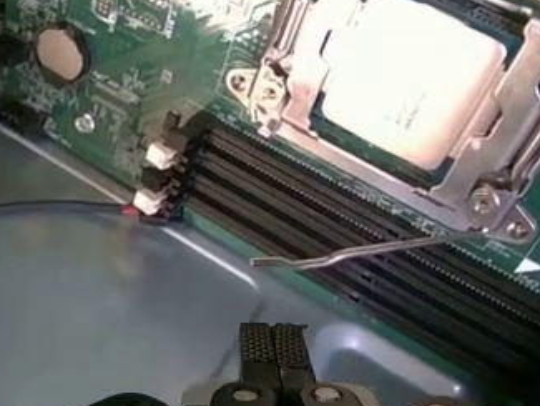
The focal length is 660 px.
The camera sees the spot at pixel (97, 125) at a depth of 239 mm.
The camera is separated from the spot at pixel (85, 297) by 205 mm.
The distance between the camera and the spot at pixel (45, 288) comes out to 202 mm.
Along the camera's viewing axis, the spot at pixel (409, 89) is 177 mm out.
Measured from the camera, the spot at pixel (45, 59) is 226 mm away.
